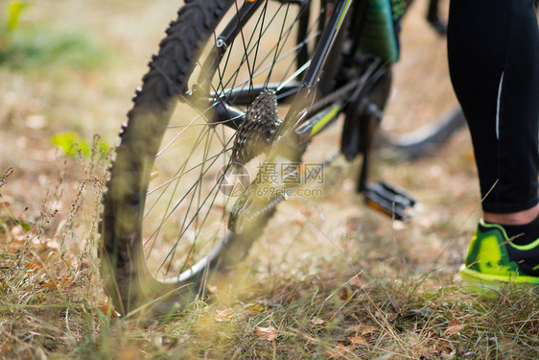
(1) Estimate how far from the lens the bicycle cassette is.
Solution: 92.4 cm
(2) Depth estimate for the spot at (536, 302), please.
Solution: 94.0 cm
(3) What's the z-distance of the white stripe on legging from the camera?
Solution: 93.3 cm
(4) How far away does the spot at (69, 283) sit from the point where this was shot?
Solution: 89.8 cm
